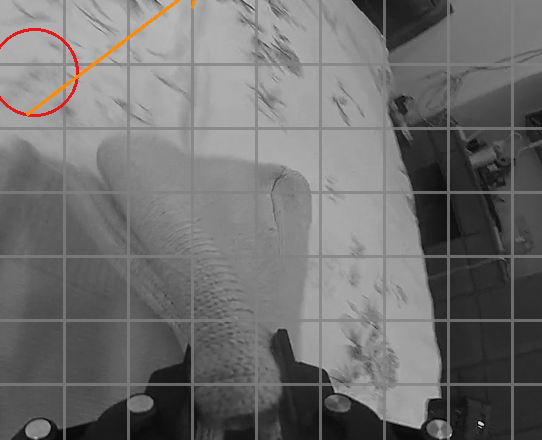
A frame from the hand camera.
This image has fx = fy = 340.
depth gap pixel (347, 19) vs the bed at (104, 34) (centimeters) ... 86.2
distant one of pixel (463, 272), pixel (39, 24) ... pixel (463, 272)
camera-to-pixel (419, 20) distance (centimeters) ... 142.4
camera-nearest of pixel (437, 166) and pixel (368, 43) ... pixel (368, 43)
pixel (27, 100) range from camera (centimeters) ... 20.1
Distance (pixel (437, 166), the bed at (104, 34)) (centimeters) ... 210.5
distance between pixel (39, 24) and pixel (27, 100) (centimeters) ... 10.2
